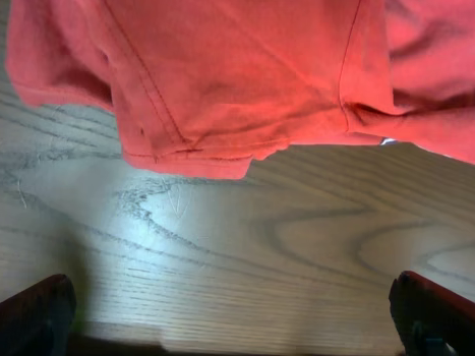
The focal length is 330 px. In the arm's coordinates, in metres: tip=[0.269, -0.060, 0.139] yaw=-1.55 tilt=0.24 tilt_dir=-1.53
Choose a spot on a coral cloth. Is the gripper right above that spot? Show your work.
Coral cloth: at (234, 74)
Spot straight below the gripper: (184, 143)
Offset right in the picture: about 0.030 m
Offset up in the picture: about 0.040 m
Picture right, in the arm's axes = (cos(yaw), sin(yaw)) = (cos(-1.55), sin(-1.55)) = (0.021, -1.000)
Picture up, in the arm's axes = (-sin(yaw), cos(yaw)) = (1.000, 0.021)
Move = offset right * picture right + offset up * picture up = 0.030 * (0.021, -1.000) + 0.040 * (1.000, 0.021) = (0.041, -0.029) m
New position = tip + move = (0.269, -0.060) + (0.041, -0.029) = (0.310, -0.089) m
Length of the move = sqrt(0.041^2 + (-0.029)^2) = 0.050 m
Lined up (within 0.02 m)? 0.050 >= 0.02, so no
